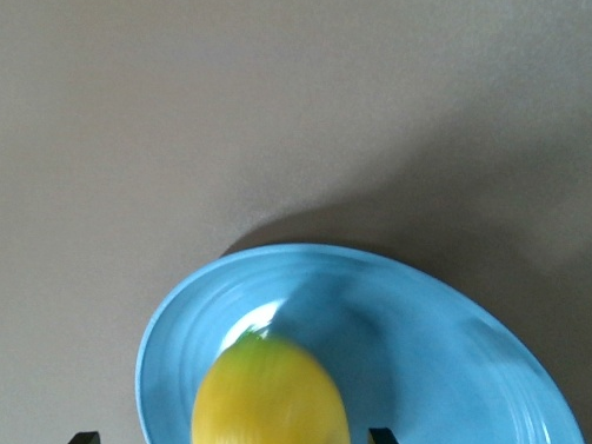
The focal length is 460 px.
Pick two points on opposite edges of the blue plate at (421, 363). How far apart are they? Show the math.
True size ≈ 18.6 cm
Edges: (138, 415), (547, 374)
Size in pixels = √((547 − 138)² + (415 − 374)²) = 411 px
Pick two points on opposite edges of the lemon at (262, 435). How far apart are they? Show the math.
True size ≈ 6.1 cm
Edges: (192, 435), (348, 435)
Size in pixels = 348 − 192 = 156 px
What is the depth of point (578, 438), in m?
0.155
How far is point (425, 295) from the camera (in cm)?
17.5
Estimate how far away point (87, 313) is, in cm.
26.8
